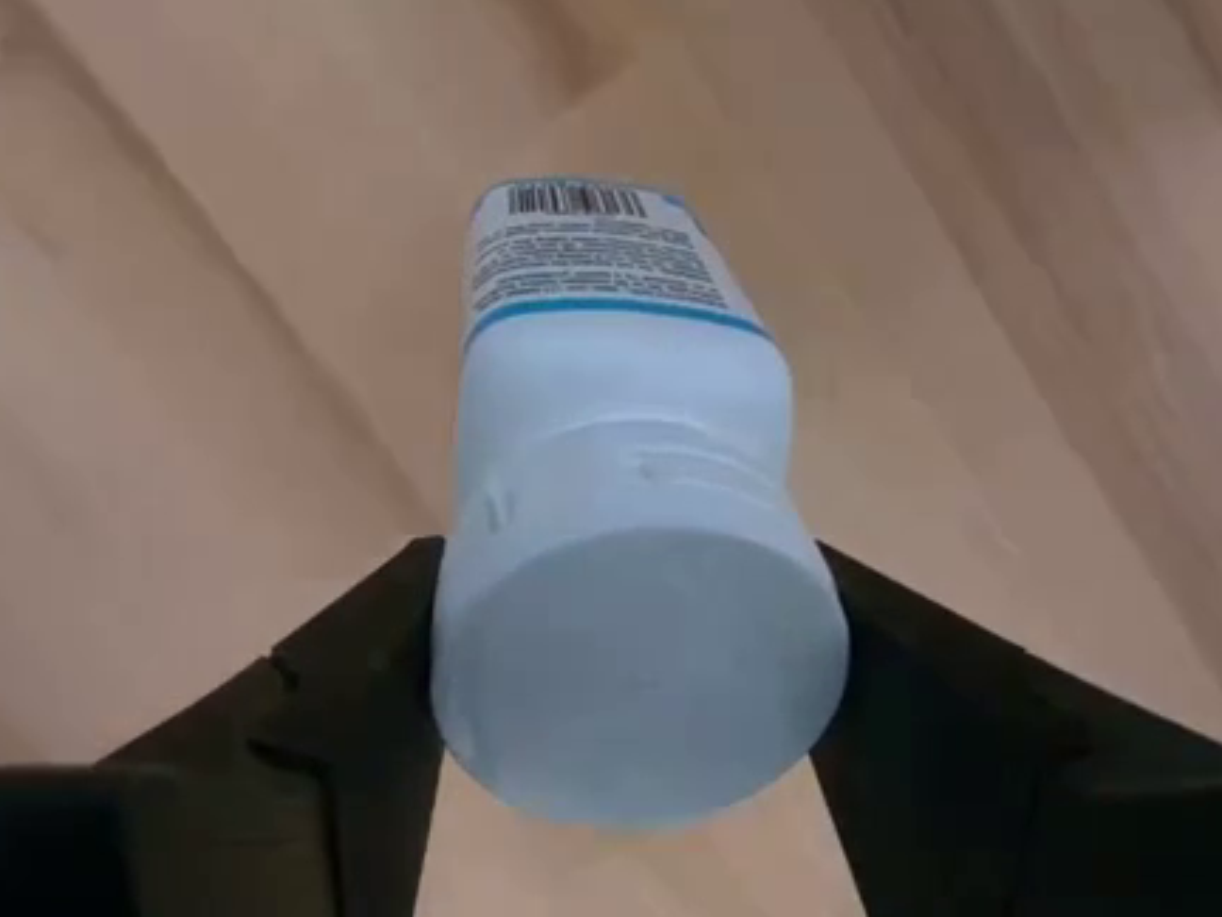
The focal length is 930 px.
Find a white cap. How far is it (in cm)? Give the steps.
Pixel: (640, 621)
Endpoints: (437, 624), (844, 624)
Apparent size = 844 − 437 = 407 px
True size ≈ 3.6 cm
Distance from the camera = focal length × true size ÷ apparent size = 930 × 3.6 ÷ 407 = 8.2 cm
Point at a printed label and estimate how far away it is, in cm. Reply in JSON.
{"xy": [584, 244], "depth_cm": 11.6}
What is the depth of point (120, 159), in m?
0.19
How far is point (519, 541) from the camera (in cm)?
7.6
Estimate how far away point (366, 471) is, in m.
0.20
